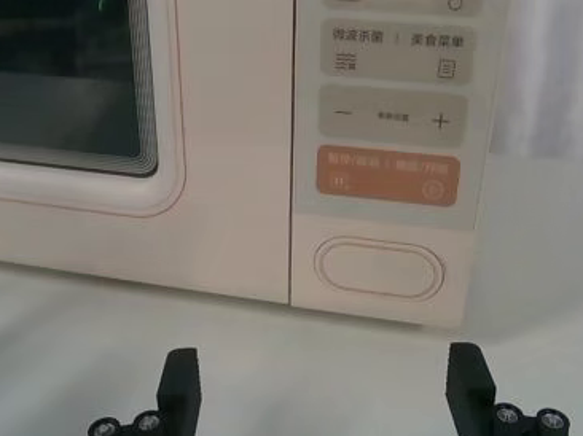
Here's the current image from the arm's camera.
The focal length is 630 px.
**Of the spot at x=153, y=285 and the button at x=378, y=269, which one is farther from the camera?
A) the spot at x=153, y=285 B) the button at x=378, y=269**
A)

**between the spot at x=97, y=97 and the spot at x=477, y=0 which is further from camera
A) the spot at x=97, y=97 B) the spot at x=477, y=0**
A)

**Guess how far the spot at x=59, y=293 is from the lens.
A) 0.328 m B) 0.163 m C) 0.081 m D) 0.662 m**
A)

